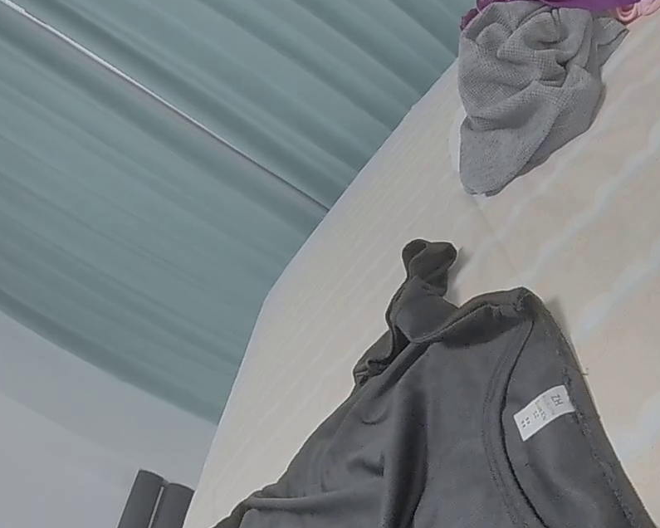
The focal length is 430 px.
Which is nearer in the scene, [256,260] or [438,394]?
[438,394]

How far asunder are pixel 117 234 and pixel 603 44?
209.4 cm

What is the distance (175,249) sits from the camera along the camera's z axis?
203.1 centimetres

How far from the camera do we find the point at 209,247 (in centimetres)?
200.7

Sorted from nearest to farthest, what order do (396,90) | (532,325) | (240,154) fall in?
(532,325) < (396,90) < (240,154)

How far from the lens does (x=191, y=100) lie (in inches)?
66.07

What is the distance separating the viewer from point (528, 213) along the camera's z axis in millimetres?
324

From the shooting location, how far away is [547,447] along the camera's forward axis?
6.76 inches

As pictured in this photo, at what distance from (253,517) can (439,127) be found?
0.71m

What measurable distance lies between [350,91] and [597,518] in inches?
64.16

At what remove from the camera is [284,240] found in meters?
1.94

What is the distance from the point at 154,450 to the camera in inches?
92.54

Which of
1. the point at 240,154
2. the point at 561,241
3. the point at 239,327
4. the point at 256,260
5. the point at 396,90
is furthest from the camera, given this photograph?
the point at 239,327

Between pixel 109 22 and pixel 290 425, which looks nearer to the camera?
pixel 290 425

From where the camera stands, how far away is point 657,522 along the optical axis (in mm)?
111

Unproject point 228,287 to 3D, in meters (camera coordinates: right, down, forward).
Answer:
(-0.484, 0.105, 2.102)

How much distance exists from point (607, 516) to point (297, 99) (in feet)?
5.50

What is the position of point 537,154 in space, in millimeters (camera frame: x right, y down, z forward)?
(178, -103, 352)

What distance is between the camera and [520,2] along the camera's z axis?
38.2 cm

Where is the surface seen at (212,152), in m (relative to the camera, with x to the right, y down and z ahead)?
(-0.477, -0.447, 1.775)

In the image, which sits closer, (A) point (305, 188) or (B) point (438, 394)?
(B) point (438, 394)

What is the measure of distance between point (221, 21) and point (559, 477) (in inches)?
68.78

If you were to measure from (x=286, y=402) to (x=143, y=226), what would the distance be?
5.258 ft
